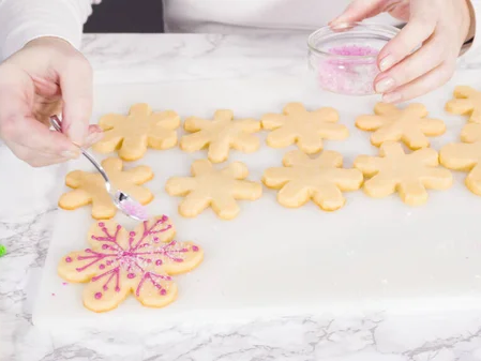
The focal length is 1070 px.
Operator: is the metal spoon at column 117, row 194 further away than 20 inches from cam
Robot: yep
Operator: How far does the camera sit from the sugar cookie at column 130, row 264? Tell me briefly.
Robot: I'd say 26.3 inches.
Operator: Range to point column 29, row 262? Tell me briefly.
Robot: Estimated at 26.9 inches.
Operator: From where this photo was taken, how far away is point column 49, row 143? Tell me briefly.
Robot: 25.9 inches from the camera.
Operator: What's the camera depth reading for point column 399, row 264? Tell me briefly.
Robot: 26.6 inches, roughly.
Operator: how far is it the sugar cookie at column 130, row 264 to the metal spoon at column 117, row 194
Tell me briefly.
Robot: Roughly 2.6 inches.
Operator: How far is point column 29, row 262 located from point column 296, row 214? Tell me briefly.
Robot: Close to 6.9 inches.
